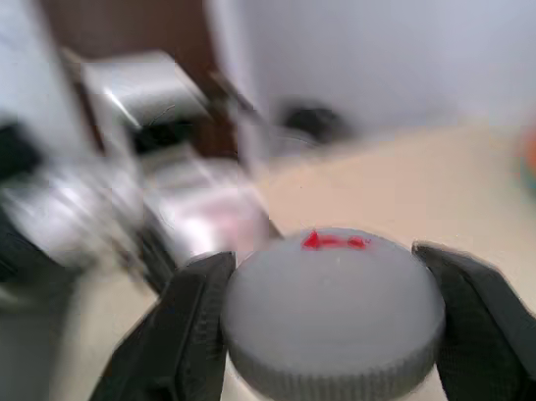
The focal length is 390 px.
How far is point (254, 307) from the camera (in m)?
0.082
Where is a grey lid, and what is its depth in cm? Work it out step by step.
Pixel: (334, 313)
Edge pixels: (222, 320), (443, 320)
Apparent size = 443 − 222 = 221 px
Physical size ≈ 4.5 cm
Depth = focal length × physical size ÷ apparent size = 390 × 4.5 ÷ 221 = 7.9 cm
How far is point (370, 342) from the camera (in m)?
0.072
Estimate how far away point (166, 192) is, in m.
0.171
